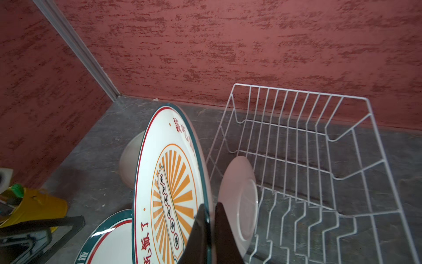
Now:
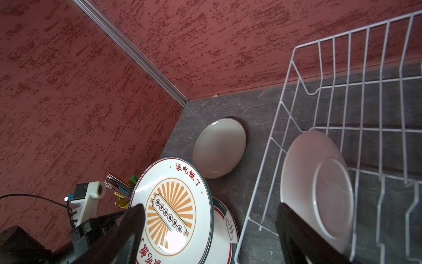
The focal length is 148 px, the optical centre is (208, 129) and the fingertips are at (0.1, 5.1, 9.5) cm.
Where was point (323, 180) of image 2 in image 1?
[243, 196]
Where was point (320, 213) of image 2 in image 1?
[240, 222]
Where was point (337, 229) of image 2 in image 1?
[247, 233]
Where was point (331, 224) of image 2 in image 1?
[245, 229]
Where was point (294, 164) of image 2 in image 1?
[229, 184]
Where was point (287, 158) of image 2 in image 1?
[225, 178]
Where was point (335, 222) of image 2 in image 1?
[247, 228]
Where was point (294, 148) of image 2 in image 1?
[230, 170]
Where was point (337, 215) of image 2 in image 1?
[248, 222]
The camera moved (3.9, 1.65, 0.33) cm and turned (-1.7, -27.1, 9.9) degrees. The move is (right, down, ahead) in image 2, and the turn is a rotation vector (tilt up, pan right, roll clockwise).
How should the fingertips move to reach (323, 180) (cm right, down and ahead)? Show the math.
Same point in image 1: (243, 196)
Lens distortion: small
Without the rotation = (243, 196) rotated by (1.7, 27.1, -9.9) degrees = (348, 194)
Shift in x = 348 - 323 = 25 px
Pixels from centre = 348 - 208 = 140 px
Depth = (focal length * move right - pixels from centre * move ahead) / shift = (148 * 3.9 - 140 * 0.33) / 25 = (577.2 - 46.2) / 25 = 531 / 25 = 21.2 cm
Right of the camera ~ 16.5 cm
Down from the camera ~ 6.9 cm
From the fingertips = (right, down, depth) - fingertips = (16.5, 6.9, 21.2) - (0.1, 5.1, 9.5) = (16.4, 1.8, 11.7) cm
Between the fingers? no
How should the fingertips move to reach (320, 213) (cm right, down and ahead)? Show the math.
Same point in image 1: (240, 222)
Lens distortion: small
Without the rotation = (240, 222) rotated by (1.7, 27.1, -9.9) degrees = (349, 226)
Shift in x = 349 - 320 = 29 px
Pixels from centre = 349 - 208 = 141 px
Depth = (focal length * move right - pixels from centre * move ahead) / shift = (148 * 3.9 - 141 * 0.33) / 29 = (577.2 - 46.53) / 29 = 530.67 / 29 = 18.3 cm
Right of the camera ~ 13.8 cm
Down from the camera ~ 9.7 cm
From the fingertips = (right, down, depth) - fingertips = (13.8, 9.7, 18.3) - (0.1, 5.1, 9.5) = (13.7, 4.6, 8.8) cm
Between the fingers? no
